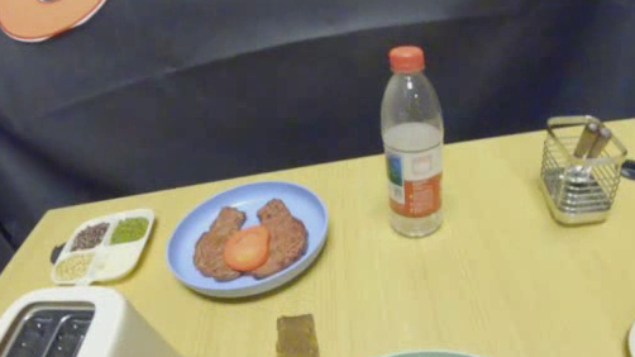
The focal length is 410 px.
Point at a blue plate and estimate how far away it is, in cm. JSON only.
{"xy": [249, 196], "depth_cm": 56.3}
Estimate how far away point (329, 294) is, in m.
0.398
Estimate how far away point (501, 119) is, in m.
0.708
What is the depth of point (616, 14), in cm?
55.3
